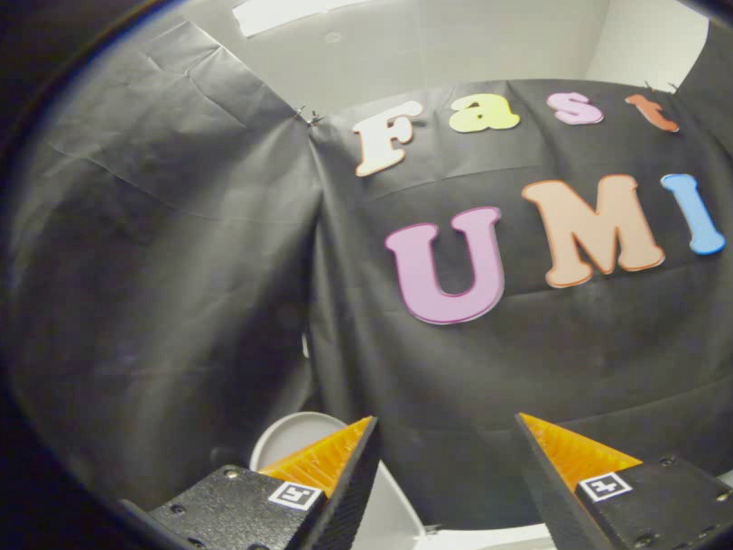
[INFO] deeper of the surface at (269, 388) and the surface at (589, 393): The surface at (269, 388).
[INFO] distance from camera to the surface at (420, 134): 37.1 inches.
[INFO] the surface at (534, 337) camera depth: 21.0 inches.
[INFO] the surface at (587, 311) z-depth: 19.4 inches.
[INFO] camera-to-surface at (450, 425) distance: 21.8 inches.
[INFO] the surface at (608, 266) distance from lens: 19.4 inches.
